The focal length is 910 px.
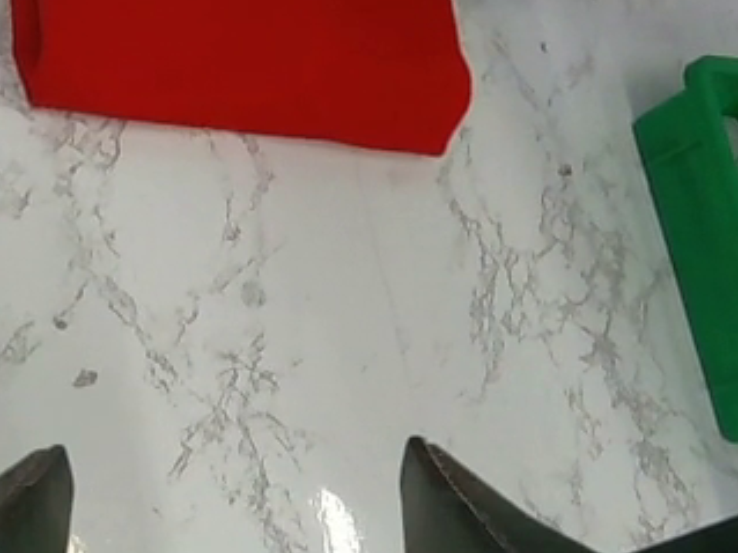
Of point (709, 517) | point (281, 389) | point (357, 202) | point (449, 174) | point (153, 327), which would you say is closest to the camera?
point (153, 327)

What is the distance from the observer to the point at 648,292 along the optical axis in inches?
23.42

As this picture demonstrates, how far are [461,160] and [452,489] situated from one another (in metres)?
0.42

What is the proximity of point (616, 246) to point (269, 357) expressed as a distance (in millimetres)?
268

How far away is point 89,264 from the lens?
1.234 ft

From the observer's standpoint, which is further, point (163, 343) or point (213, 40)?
point (213, 40)

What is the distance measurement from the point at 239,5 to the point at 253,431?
8.01 inches

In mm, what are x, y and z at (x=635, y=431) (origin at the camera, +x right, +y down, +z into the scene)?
(154, 92, 549)

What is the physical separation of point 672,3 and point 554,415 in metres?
0.35

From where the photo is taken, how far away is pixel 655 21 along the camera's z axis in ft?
2.26

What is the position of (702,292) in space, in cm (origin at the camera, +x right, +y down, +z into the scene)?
(20.5, 1.2, 59.8)

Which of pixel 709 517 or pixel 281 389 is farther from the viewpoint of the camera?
pixel 709 517

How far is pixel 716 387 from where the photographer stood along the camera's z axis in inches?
23.45

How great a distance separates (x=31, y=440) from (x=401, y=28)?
27.9 cm

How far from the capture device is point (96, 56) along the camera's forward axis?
38.4 cm

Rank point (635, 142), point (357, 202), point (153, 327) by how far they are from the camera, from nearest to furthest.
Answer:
point (153, 327)
point (357, 202)
point (635, 142)

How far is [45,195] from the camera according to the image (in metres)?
0.37

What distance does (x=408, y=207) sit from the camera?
496 millimetres

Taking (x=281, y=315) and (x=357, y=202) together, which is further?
(x=357, y=202)

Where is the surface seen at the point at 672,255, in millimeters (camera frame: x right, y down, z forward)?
(192, -12, 616)

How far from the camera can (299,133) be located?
1.487 ft

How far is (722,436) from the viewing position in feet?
1.95

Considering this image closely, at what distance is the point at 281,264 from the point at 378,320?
0.06 m
